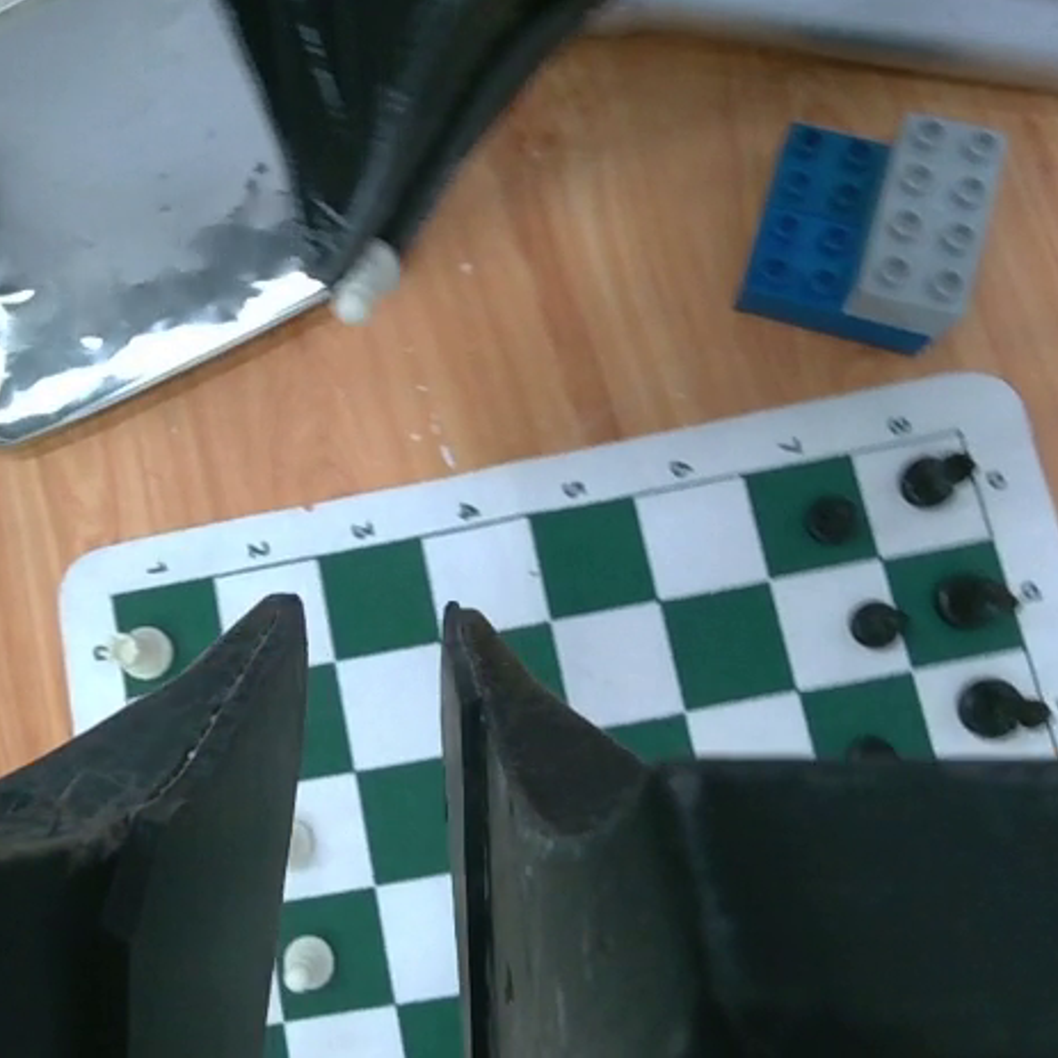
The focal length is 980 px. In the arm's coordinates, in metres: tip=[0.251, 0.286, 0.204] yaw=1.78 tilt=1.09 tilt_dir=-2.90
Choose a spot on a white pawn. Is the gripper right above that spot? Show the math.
White pawn: pixel (307, 956)
Where the gripper would land: (433, 672)
Error right in the picture: about -0.041 m
Error up in the picture: about -0.089 m
Picture right, in the arm's axes = (cos(yaw), sin(yaw)) = (cos(1.78), sin(1.78)) = (-0.208, 0.978)
Picture up, in the arm's axes = (-sin(yaw), cos(yaw)) = (-0.978, -0.208)
Move = error right * picture right + error up * picture up = -0.041 * (-0.208, 0.978) + (-0.089) * (-0.978, -0.208) = (0.096, -0.022) m
Goal = tip + move = (0.251, 0.286) + (0.096, -0.022) = (0.347, 0.264) m
Length of the move = sqrt(0.096^2 + (-0.022)^2) = 0.098 m
Lined up (within 0.02 m)? 0.098 >= 0.02, so no
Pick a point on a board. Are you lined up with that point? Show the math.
Board: pixel (629, 549)
Where the gripper would land: (433, 672)
Error right in the picture: about 0.067 m
Error up in the picture: about 0.041 m
Picture right, in the arm's axes = (cos(yaw), sin(yaw)) = (cos(1.78), sin(1.78)) = (-0.208, 0.978)
Picture up, in the arm's axes = (-sin(yaw), cos(yaw)) = (-0.978, -0.208)
Move = error right * picture right + error up * picture up = 0.067 * (-0.208, 0.978) + 0.041 * (-0.978, -0.208) = (-0.054, 0.057) m
Goal = tip + move = (0.251, 0.286) + (-0.054, 0.057) = (0.197, 0.343) m
Length of the move = sqrt((-0.054)^2 + 0.057^2) = 0.079 m
Lined up (within 0.02 m)? 0.079 >= 0.02, so no
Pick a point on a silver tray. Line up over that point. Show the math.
Silver tray: pixel (71, 172)
Where the gripper would land: (433, 672)
Error right in the picture: about -0.138 m
Error up in the picture: about 0.193 m
Picture right, in the arm's axes = (cos(yaw), sin(yaw)) = (cos(1.78), sin(1.78)) = (-0.208, 0.978)
Picture up, in the arm's axes = (-sin(yaw), cos(yaw)) = (-0.978, -0.208)
Move = error right * picture right + error up * picture up = -0.138 * (-0.208, 0.978) + 0.193 * (-0.978, -0.208) = (-0.160, -0.175) m
Goal = tip + move = (0.251, 0.286) + (-0.160, -0.175) = (0.091, 0.111) m
Length of the move = sqrt((-0.160)^2 + (-0.175)^2) = 0.237 m
Already lined up (within 0.02 m)? 0.237 >= 0.02, so no
